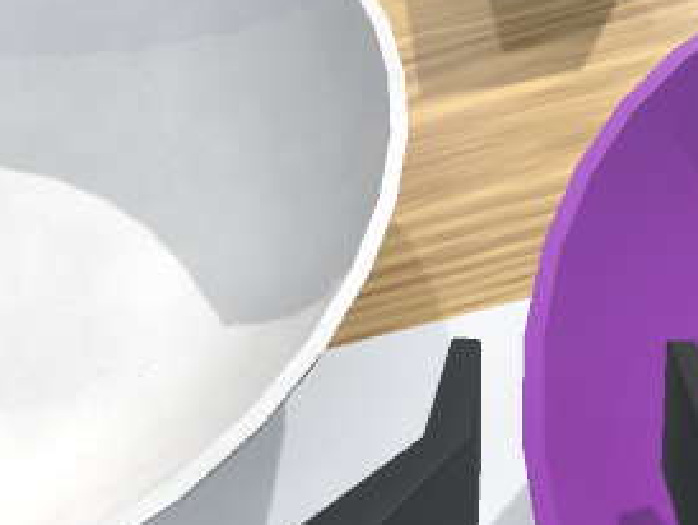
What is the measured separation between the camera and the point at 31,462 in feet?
0.621

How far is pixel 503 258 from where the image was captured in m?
0.199

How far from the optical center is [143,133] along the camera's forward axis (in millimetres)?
226

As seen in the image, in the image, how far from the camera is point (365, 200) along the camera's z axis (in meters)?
0.174

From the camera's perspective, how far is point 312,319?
0.171 meters

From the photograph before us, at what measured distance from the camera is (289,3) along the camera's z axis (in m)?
0.208

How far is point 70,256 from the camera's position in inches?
8.37
